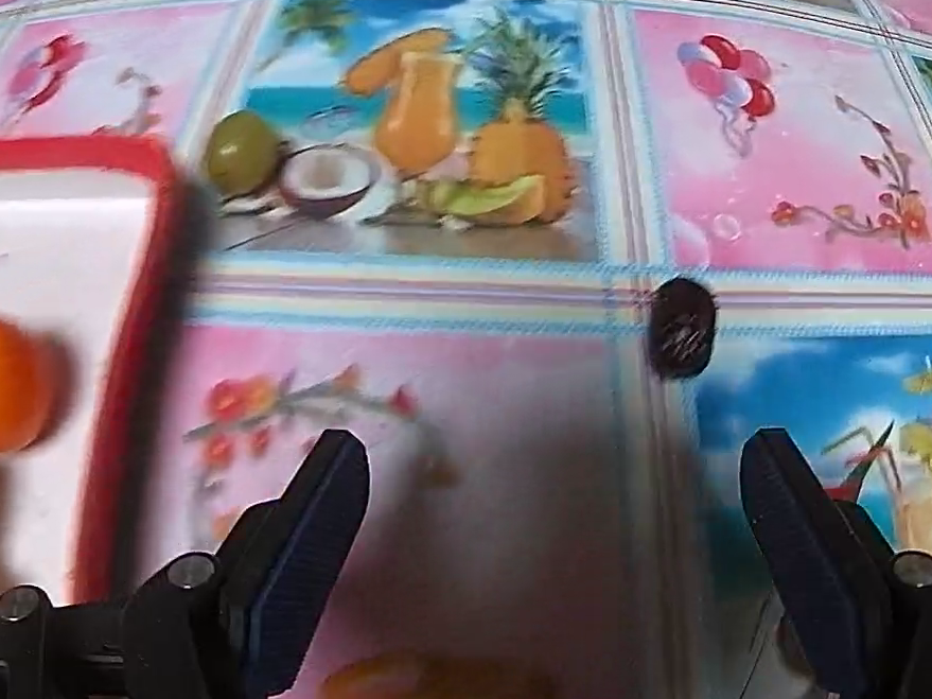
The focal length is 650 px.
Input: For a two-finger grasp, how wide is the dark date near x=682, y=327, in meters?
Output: That'd be about 0.019 meters.
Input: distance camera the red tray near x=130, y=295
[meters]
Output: Roughly 0.136 meters.
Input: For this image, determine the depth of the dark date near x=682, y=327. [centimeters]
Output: 16.8 centimeters, roughly.
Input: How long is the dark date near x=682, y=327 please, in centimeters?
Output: around 2.8 centimeters
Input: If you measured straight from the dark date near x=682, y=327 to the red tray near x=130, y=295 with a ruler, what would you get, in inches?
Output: Straight line: 5.6 inches.
